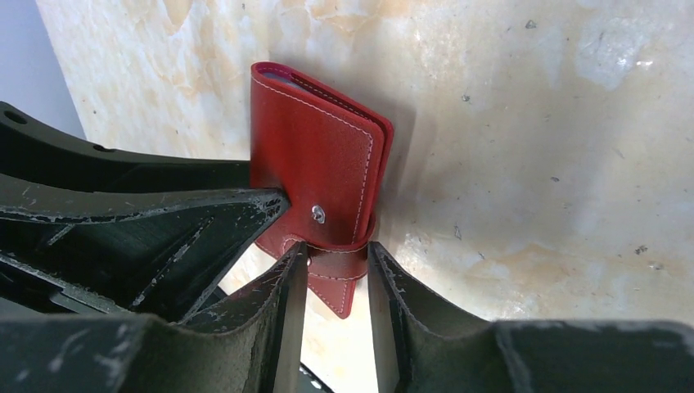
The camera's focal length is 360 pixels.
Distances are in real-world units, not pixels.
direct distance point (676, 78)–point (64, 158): 20.9 centimetres
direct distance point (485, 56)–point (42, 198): 15.1 centimetres
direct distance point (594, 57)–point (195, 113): 22.4 centimetres
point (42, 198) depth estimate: 11.9 centimetres
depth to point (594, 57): 8.7 centimetres
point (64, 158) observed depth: 15.0 centimetres
